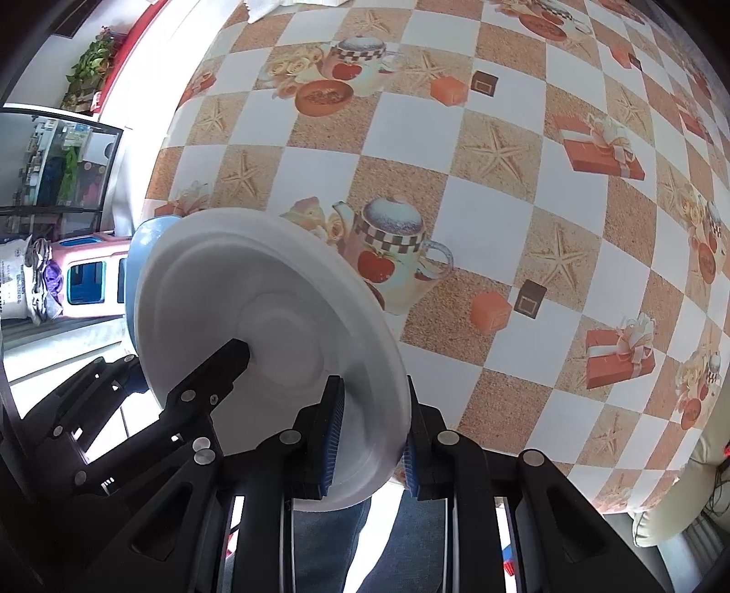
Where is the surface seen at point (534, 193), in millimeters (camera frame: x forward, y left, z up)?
(130, -96, 67)

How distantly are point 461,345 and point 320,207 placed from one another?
4.54 inches

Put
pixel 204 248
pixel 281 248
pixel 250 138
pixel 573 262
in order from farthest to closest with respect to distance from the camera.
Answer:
pixel 250 138, pixel 573 262, pixel 204 248, pixel 281 248

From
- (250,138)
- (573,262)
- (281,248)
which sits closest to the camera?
(281,248)

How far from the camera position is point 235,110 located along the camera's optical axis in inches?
6.38

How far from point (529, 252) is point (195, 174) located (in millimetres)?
244

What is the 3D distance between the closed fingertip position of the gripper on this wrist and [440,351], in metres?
0.052

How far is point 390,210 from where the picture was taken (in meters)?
0.151

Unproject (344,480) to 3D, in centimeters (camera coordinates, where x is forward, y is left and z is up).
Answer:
(11.1, 1.0, -7.6)

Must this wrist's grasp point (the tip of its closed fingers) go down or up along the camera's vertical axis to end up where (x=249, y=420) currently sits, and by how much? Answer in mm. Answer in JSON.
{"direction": "down", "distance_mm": 28}

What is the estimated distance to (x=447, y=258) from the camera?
0.149 meters

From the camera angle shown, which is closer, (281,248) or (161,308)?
(281,248)

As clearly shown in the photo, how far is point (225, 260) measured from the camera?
11.4 cm

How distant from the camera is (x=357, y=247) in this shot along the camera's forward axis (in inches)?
6.26

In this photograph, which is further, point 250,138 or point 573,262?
point 250,138

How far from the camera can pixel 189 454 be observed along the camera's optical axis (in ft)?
0.218

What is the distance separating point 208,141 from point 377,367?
218mm

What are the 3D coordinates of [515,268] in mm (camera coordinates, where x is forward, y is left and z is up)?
(140, -83, 24)

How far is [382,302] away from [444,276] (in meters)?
0.038

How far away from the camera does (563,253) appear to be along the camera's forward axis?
131 mm

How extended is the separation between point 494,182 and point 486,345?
0.305 ft

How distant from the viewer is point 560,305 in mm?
137

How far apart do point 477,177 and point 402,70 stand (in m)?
0.091

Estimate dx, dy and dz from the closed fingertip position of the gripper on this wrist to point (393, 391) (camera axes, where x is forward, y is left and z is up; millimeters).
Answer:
(-40, -7, 11)

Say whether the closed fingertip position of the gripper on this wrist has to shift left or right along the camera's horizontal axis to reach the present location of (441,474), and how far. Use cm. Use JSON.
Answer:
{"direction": "right", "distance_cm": 2.0}

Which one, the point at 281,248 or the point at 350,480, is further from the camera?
the point at 350,480

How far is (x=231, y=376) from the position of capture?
0.132m
